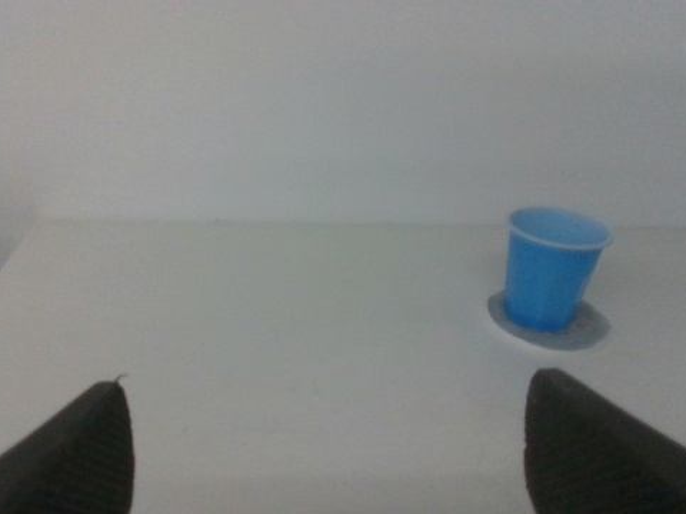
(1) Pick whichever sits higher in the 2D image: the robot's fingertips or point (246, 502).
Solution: the robot's fingertips
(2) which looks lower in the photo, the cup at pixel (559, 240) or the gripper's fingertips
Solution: the gripper's fingertips
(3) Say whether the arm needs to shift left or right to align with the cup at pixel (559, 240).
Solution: right
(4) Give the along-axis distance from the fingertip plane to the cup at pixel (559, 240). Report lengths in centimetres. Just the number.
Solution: 33.7
